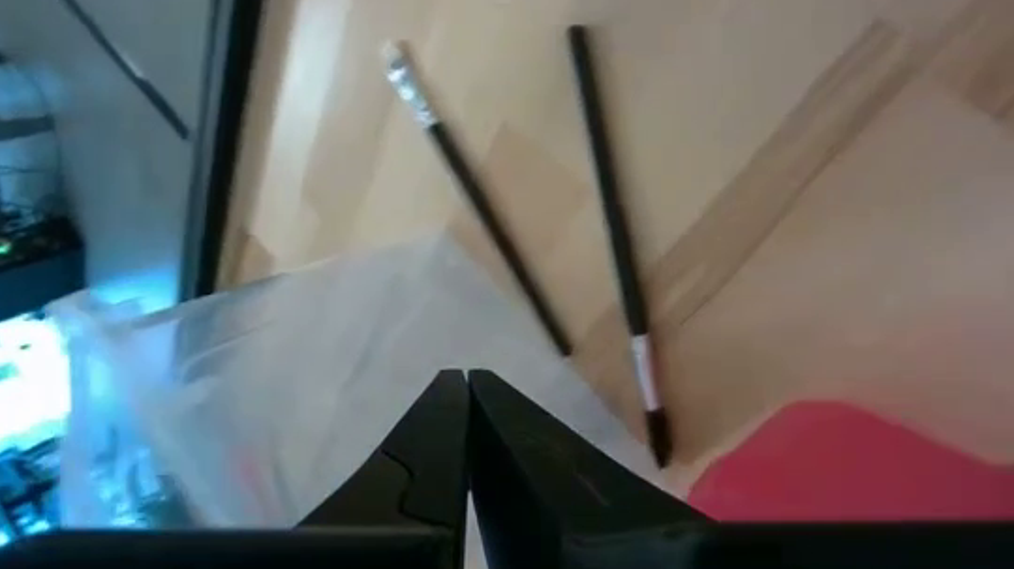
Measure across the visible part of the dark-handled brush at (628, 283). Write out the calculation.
Actual span: about 15.6 cm
Edges: (576, 26), (666, 464)
Span in pixels = sqrt((666 - 576)^2 + (464 - 26)^2) = 447 px
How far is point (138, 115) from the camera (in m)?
2.304
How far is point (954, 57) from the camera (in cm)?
13.6
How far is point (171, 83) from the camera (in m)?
2.042
